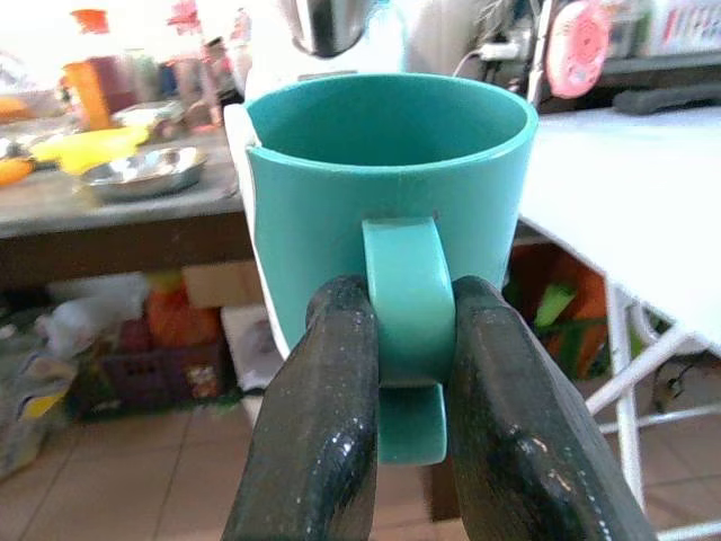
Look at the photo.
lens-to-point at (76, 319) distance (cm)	116.1
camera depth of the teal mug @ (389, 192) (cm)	8.8
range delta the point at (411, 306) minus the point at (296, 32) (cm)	-84.9
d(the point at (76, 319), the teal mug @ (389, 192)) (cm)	130.6
